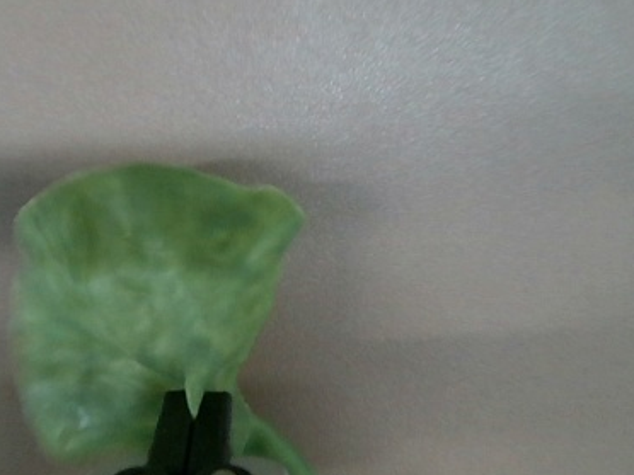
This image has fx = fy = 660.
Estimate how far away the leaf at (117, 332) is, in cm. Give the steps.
Real size ~ 6.3 cm
Opposite edges: (13, 338), (263, 325)
Size in pixels = sqrt((263 - 13)**2 + (338 - 325)**2) = 250 px
Distance = focal length * real size / size in pixels = 660 * 6.3 / 250 = 16.6 cm
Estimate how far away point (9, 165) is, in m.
0.180
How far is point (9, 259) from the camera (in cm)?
18.3
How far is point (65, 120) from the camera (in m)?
0.179
